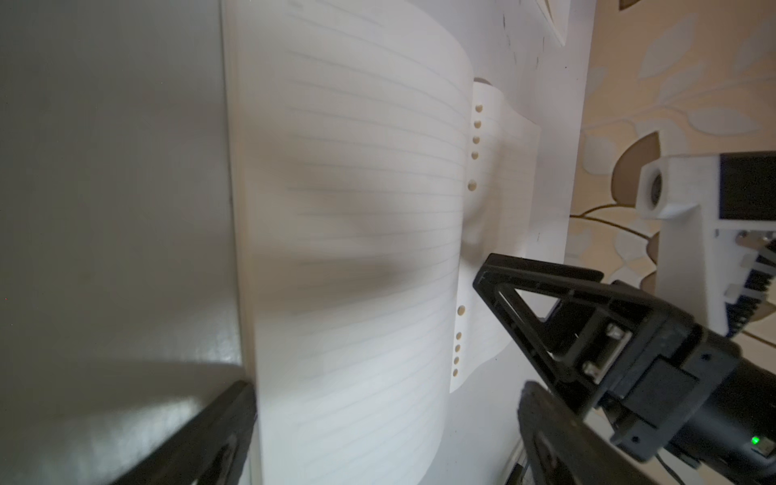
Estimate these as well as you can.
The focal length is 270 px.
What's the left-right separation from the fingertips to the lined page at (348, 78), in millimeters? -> left 15 millimeters
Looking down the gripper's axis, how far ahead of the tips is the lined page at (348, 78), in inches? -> about 2.4 inches
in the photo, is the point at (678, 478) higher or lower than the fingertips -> lower
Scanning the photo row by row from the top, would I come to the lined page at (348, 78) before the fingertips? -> yes
